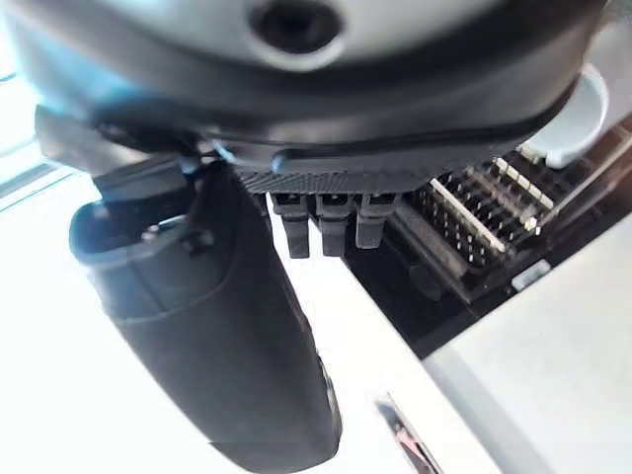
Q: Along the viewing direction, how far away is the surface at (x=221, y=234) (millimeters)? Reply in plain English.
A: The camera is separated from the surface at (x=221, y=234) by 57 millimeters.
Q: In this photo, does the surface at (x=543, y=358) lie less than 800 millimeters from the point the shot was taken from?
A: yes
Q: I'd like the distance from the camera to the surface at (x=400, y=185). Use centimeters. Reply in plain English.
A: The depth of the surface at (x=400, y=185) is 7.7 centimeters.
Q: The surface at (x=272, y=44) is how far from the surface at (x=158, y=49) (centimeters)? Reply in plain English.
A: distance from the surface at (x=158, y=49) to the surface at (x=272, y=44) is roughly 1.5 centimeters
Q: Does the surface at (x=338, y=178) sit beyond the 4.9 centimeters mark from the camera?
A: yes
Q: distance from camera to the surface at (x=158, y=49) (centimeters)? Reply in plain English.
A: The surface at (x=158, y=49) sits 3.9 centimeters from the camera.
